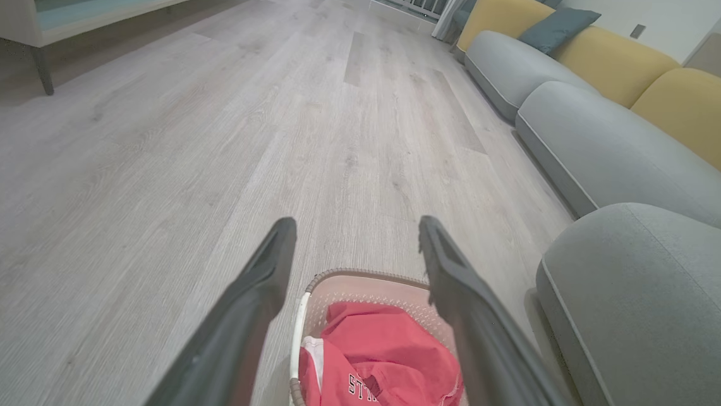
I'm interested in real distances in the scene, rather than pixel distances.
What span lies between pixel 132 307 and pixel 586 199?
143.7cm

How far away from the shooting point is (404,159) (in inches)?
46.63

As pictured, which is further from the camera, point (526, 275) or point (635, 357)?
point (526, 275)

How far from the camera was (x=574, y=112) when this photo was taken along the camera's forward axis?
1.364 m

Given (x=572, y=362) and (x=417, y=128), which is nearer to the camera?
(x=572, y=362)

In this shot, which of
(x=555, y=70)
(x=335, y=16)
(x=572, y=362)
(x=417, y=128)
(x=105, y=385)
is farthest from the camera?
(x=335, y=16)

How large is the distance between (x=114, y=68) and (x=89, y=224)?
2.388ft

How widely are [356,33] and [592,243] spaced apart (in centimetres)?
247.6

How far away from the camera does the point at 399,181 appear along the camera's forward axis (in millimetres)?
1062

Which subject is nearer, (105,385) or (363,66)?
(105,385)

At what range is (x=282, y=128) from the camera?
3.526 feet

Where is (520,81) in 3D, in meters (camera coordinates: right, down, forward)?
(0.972, -0.739, 1.817)

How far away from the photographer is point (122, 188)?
2.286 ft

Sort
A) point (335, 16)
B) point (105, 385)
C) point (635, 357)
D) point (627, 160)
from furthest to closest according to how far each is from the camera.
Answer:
point (335, 16), point (627, 160), point (635, 357), point (105, 385)

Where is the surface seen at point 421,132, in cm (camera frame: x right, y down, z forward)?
(28.6, -33.3, 143.4)

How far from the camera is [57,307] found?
19.44 inches

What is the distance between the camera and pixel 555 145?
4.645 ft

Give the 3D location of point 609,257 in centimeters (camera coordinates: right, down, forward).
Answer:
(49.2, 10.7, 59.4)

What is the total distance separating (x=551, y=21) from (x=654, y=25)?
734 mm

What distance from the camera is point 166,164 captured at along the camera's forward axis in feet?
2.585

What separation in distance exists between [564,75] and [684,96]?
0.591 meters

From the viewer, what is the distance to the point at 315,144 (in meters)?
1.063

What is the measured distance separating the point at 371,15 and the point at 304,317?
3.727 metres
